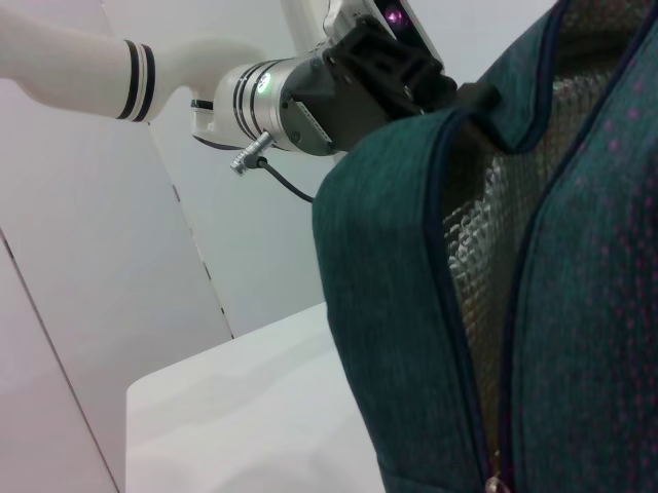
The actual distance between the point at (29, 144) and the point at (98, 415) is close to 2 ft.
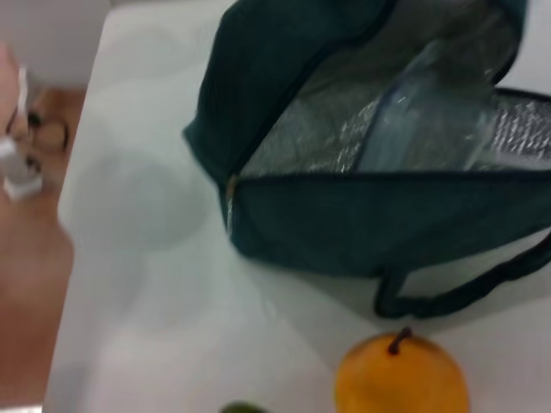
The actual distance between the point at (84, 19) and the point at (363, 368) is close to 5 ft.
